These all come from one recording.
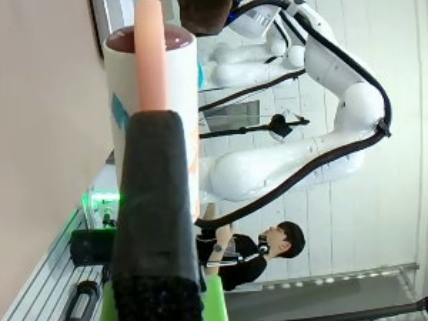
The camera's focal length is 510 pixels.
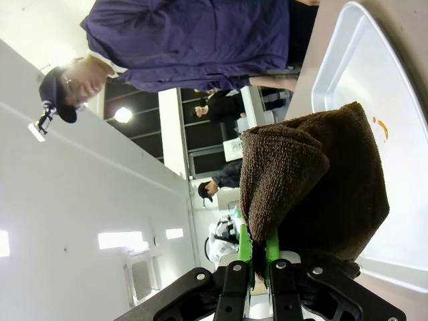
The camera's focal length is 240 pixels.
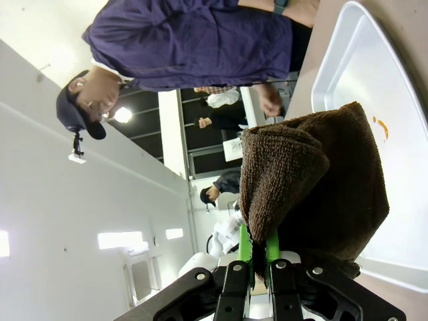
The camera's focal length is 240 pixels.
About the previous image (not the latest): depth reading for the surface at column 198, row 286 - 0.09 m
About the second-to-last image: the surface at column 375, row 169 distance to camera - 0.13 m
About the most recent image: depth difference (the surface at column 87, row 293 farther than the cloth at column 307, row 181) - 1.81 m
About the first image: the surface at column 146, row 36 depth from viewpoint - 0.19 m
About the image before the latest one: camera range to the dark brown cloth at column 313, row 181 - 0.11 m
